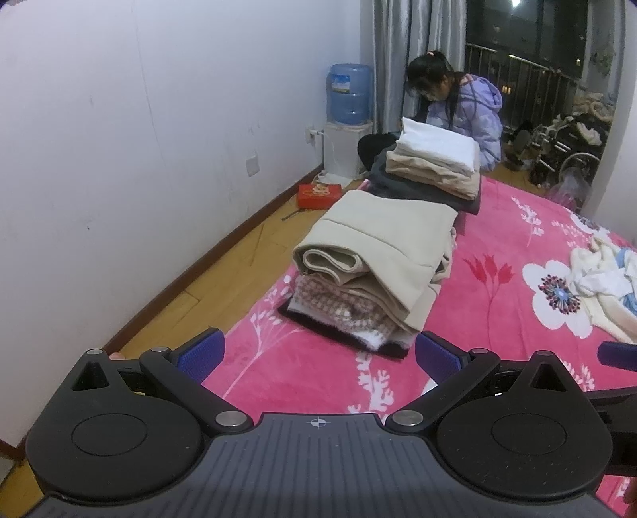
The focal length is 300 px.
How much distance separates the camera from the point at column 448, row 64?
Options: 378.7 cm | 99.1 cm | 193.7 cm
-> 99.1 cm
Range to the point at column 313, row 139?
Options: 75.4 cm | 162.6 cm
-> 162.6 cm
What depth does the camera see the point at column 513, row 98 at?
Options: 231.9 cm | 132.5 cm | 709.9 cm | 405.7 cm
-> 231.9 cm
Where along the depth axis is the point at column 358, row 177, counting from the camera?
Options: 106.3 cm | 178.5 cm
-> 178.5 cm
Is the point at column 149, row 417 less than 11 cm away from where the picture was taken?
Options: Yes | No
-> Yes
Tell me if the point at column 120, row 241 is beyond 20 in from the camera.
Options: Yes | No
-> Yes
